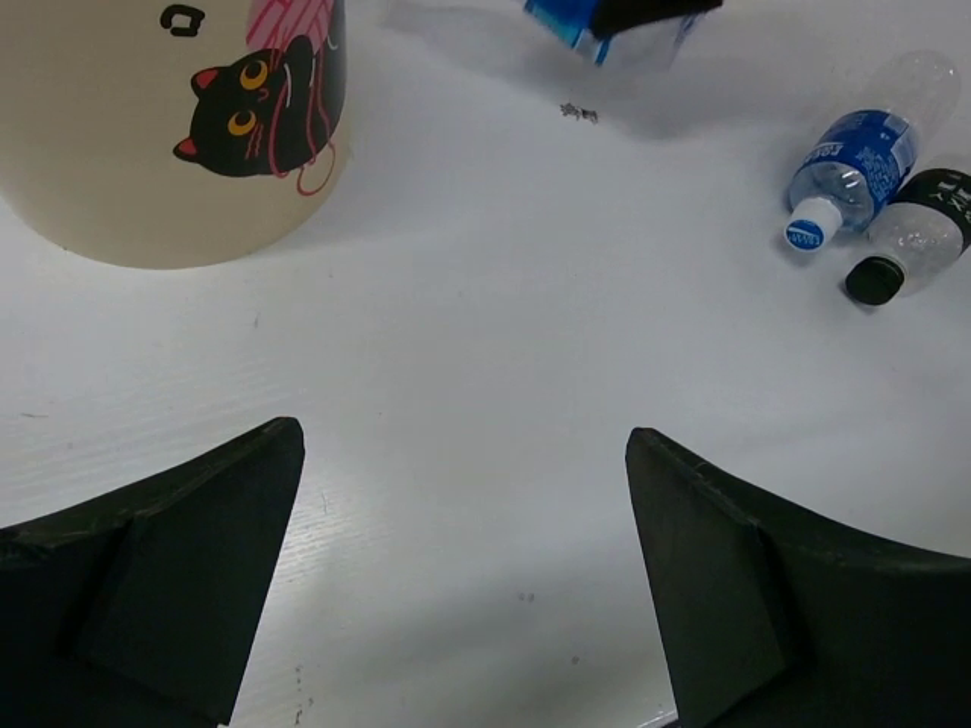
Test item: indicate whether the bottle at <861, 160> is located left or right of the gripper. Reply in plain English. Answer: My answer: right.
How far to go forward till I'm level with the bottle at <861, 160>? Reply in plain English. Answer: Around 27.8 centimetres to go.
